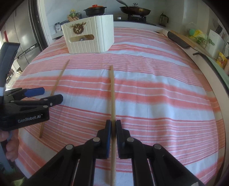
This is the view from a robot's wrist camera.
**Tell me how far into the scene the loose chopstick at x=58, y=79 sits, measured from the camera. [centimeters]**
19.0 centimeters

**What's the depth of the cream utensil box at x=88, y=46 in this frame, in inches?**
9.3 inches

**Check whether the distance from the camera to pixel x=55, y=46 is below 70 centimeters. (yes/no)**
yes

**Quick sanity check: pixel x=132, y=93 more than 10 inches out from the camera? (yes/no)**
no

